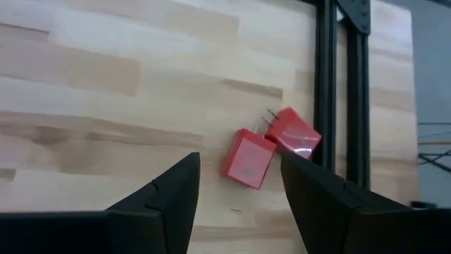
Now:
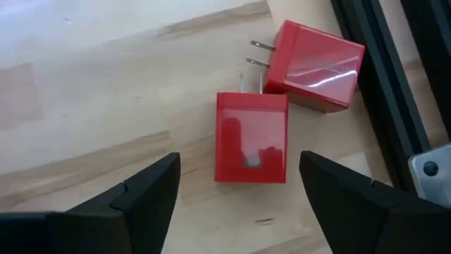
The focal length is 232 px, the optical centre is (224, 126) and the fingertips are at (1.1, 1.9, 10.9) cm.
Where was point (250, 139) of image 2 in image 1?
[249, 159]
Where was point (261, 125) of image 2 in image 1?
[258, 154]
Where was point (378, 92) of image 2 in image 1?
[319, 164]
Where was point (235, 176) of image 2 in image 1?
[234, 177]
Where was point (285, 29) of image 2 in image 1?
[287, 111]
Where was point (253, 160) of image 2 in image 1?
[246, 171]
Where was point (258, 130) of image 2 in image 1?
[255, 156]
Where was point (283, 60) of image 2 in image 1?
[281, 126]
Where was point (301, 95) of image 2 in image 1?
[283, 148]
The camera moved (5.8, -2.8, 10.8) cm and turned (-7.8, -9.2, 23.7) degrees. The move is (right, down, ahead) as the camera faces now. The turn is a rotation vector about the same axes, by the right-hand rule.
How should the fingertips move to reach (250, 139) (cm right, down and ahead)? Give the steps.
Same point in image 1: (249, 159)
Lens distortion: small
With the camera's turn undone = (249, 159) rotated by (7.8, 9.2, -23.7) degrees = (291, 108)
Disparity in x = 291 - 250 = 41 px
Pixels from centre = 291 - 224 = 67 px
Depth = (focal length * move right - pixels from centre * move ahead) / disparity = (232 * 5.8 - 67 * 10.8) / 41 = (1345.6 - 723.6) / 41 = 622 / 41 = 15.2 cm
Right of the camera = (x - centre x) * depth / focal length = (250 - 224) * 15.2 / 232 = 1.7 cm
Down from the camera = (y - centre y) * depth / focal length = (139 - 126) * 15.2 / 232 = 0.9 cm
Offset = (right, down, depth) - fingertips = (1.7, 0.9, 15.2) - (1.1, 1.9, 10.9) = (0.6, -1.0, 4.3) cm
Between the fingers? no
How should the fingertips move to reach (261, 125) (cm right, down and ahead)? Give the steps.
Same point in image 1: (258, 154)
Lens distortion: small
With the camera's turn undone = (258, 154) rotated by (7.8, 9.2, -23.7) degrees = (298, 99)
Disparity in x = 298 - 261 = 37 px
Pixels from centre = 298 - 224 = 74 px
Depth = (focal length * move right - pixels from centre * move ahead) / disparity = (232 * 5.8 - 74 * 10.8) / 37 = (1345.6 - 799.2) / 37 = 546.4 / 37 = 14.8 cm
Right of the camera = (x - centre x) * depth / focal length = (261 - 224) * 14.8 / 232 = 2.4 cm
Down from the camera = (y - centre y) * depth / focal length = (125 - 126) * 14.8 / 232 = -0.1 cm
Offset = (right, down, depth) - fingertips = (2.4, -0.1, 14.8) - (1.1, 1.9, 10.9) = (1.3, -2.0, 3.9) cm
Between the fingers? no
